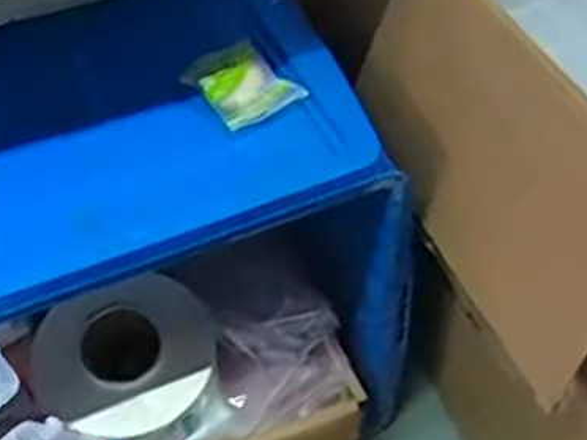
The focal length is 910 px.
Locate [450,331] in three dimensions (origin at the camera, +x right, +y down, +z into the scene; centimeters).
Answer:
(16.4, 11.7, 96.3)

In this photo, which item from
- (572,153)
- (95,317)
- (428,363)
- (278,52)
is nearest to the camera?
(572,153)

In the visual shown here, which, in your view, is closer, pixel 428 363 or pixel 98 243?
pixel 98 243

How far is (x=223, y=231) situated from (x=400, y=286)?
22.0cm

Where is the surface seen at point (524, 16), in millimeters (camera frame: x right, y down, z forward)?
(183, -162, 730)

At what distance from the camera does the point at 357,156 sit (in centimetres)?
71.3

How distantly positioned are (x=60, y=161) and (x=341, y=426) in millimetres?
393

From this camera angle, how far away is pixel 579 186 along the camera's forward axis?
1.924 ft

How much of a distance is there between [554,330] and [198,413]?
430mm

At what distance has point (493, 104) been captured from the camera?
0.635 m

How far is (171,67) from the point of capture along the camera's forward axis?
933 millimetres

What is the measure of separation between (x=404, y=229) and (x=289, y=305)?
0.215m

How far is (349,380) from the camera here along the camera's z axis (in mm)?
955

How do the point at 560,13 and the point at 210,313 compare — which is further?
the point at 210,313

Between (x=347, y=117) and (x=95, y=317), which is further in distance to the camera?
(x=95, y=317)

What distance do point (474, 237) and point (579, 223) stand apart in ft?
0.386

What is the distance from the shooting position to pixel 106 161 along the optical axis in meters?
0.739

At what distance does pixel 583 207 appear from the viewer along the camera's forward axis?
0.590 m

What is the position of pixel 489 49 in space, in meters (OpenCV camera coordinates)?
(0.133, -0.115, 0.621)

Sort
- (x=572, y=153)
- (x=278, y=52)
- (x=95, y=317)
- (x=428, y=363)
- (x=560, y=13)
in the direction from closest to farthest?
(x=572, y=153) → (x=560, y=13) → (x=278, y=52) → (x=95, y=317) → (x=428, y=363)

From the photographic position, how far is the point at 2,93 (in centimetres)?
85.5

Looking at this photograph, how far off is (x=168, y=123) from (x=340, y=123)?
144 millimetres

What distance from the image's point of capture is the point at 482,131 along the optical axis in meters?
0.656
